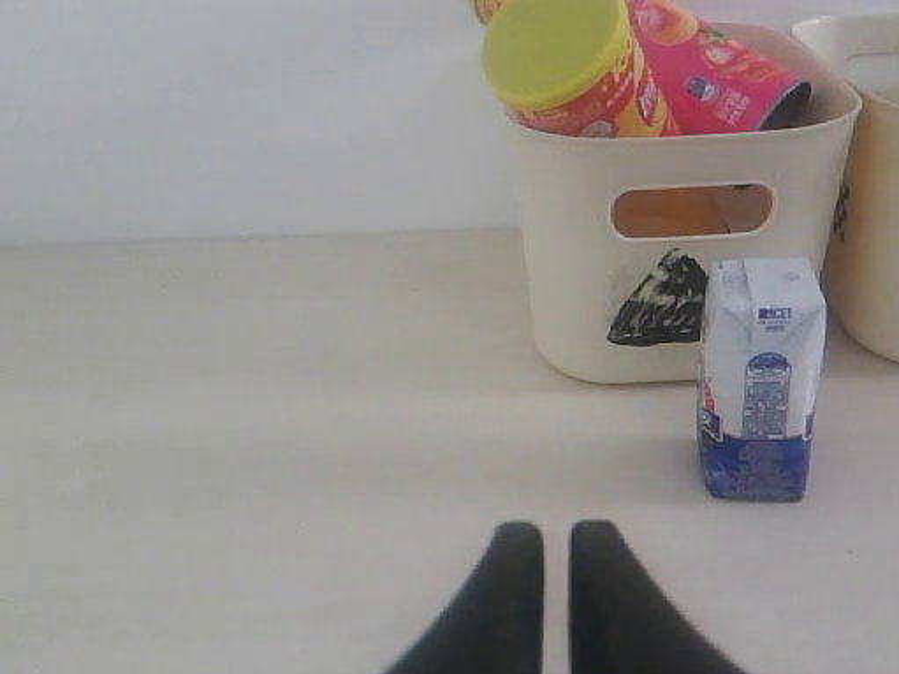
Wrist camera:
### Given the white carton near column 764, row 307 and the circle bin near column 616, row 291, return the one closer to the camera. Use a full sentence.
Of the white carton near column 764, row 307 and the circle bin near column 616, row 291, nearest the camera position is the white carton.

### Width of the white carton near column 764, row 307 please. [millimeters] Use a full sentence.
The estimated width of the white carton near column 764, row 307 is 48 mm.

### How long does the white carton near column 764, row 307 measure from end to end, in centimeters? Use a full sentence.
End to end, the white carton near column 764, row 307 spans about 10.8 cm.

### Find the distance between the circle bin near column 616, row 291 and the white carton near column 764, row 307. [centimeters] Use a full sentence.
In the real scene, the circle bin near column 616, row 291 and the white carton near column 764, row 307 are separated by 11.3 cm, point to point.

